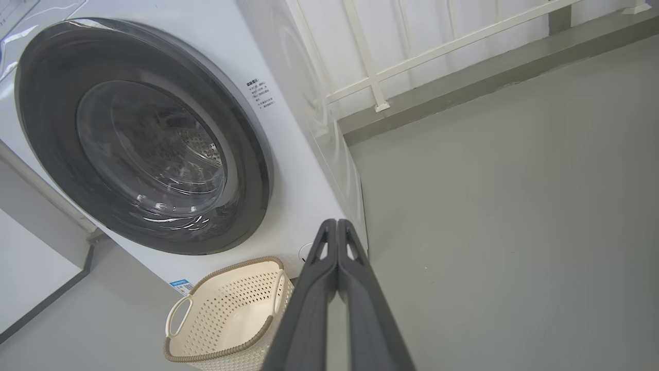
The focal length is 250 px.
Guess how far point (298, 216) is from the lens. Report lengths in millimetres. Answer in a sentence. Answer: From the viewpoint of this photo, point (298, 216) is 528mm away.
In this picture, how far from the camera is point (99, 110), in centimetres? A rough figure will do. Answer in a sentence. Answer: In camera coordinates, point (99, 110) has a depth of 44cm.
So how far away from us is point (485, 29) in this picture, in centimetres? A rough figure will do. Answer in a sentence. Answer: The estimated depth of point (485, 29) from the camera is 99cm.
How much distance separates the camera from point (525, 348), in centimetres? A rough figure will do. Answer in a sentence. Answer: Along the camera's viewing axis, point (525, 348) is 36cm out.
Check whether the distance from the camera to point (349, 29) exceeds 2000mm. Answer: Nope.
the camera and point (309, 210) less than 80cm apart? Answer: Yep.
